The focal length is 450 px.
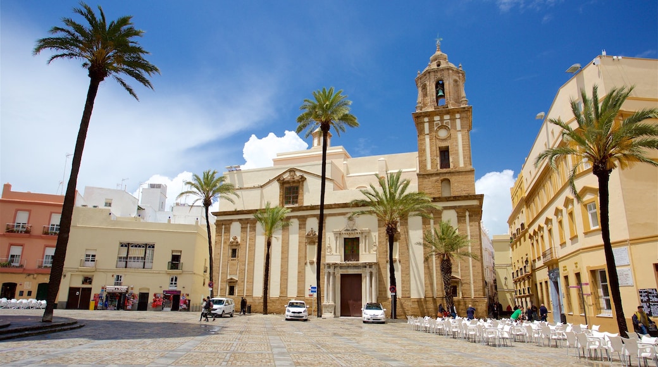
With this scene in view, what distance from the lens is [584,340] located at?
40.9 ft

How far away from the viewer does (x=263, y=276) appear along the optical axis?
39531 mm

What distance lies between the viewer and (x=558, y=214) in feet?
92.8

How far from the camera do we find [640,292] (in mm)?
19391

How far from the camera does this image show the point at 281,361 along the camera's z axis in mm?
11000

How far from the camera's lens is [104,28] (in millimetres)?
21266

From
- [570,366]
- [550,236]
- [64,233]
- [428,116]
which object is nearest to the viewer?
[570,366]

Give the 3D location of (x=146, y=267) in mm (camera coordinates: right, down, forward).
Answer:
(-17362, 8034, 42656)

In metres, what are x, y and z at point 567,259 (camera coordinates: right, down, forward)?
(13.98, 4.44, 26.33)

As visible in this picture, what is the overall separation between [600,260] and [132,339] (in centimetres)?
2117

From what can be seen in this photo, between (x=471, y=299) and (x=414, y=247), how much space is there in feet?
19.3

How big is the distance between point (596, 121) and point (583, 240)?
29.1 ft

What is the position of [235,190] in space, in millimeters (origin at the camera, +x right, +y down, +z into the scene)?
(-9185, 711, 43844)

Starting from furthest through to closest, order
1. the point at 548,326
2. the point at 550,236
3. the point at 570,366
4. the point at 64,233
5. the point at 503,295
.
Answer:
the point at 503,295 > the point at 550,236 > the point at 64,233 > the point at 548,326 > the point at 570,366

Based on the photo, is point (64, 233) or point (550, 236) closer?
point (64, 233)

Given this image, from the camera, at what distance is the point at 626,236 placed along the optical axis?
2033cm

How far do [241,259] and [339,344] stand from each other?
2636 centimetres

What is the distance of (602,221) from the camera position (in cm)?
1683

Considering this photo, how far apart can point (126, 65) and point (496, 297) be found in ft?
174

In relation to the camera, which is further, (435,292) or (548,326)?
(435,292)

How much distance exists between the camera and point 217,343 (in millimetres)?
14562

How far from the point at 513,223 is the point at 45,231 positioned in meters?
49.7

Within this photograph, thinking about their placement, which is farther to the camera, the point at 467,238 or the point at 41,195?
the point at 41,195
